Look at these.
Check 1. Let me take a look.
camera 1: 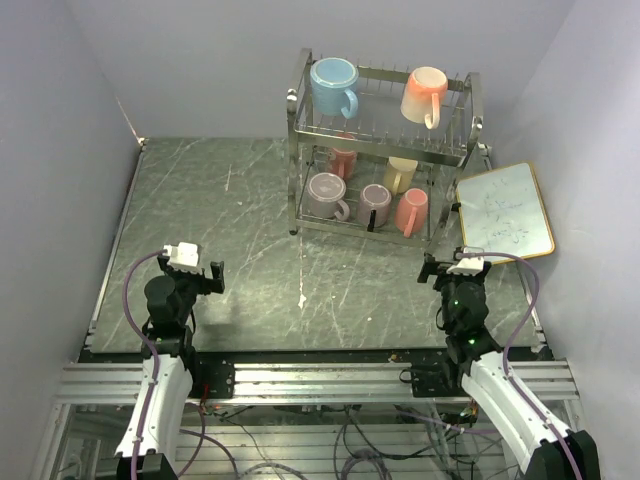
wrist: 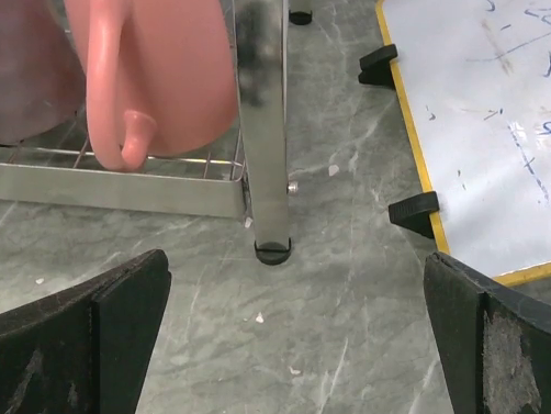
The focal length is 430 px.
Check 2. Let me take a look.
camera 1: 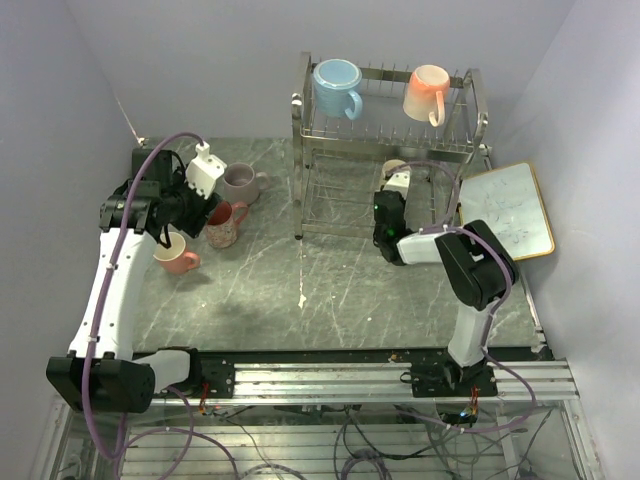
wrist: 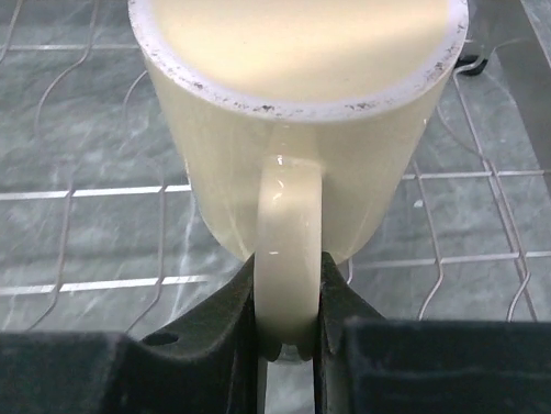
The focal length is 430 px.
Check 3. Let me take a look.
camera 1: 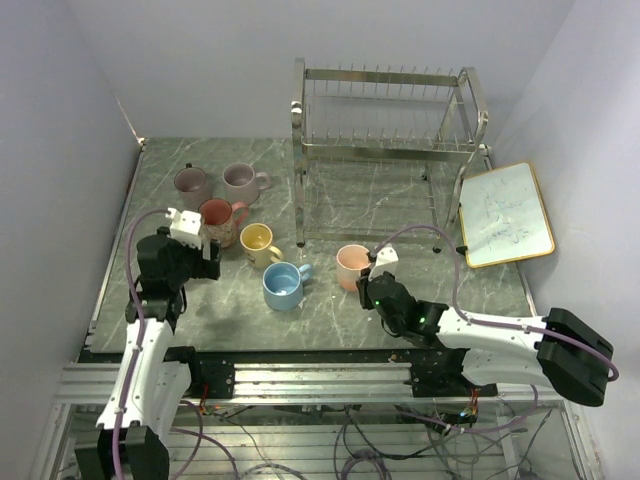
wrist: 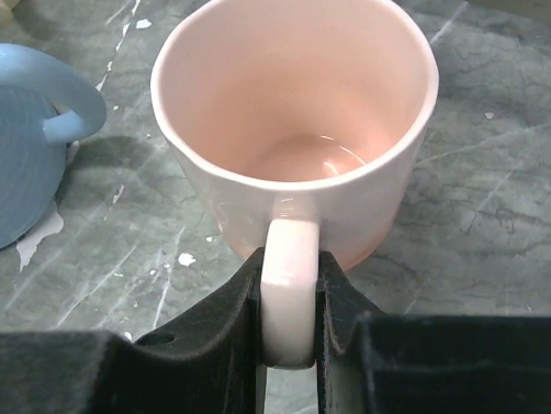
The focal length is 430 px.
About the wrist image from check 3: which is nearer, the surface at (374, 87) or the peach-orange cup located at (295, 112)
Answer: the surface at (374, 87)
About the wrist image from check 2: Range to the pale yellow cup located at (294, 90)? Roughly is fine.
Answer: 89 millimeters
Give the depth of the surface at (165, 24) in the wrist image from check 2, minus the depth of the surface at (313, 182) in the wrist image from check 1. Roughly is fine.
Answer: -213 millimeters
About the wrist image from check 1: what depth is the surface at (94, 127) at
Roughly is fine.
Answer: 205 millimeters
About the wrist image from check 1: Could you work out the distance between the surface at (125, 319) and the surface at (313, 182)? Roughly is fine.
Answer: 207 millimeters
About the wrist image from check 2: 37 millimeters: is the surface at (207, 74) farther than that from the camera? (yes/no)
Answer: yes
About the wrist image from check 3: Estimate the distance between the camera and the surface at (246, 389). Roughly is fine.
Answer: 80 millimeters
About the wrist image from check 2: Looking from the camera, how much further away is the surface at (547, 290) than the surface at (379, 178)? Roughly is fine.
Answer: 105 millimeters
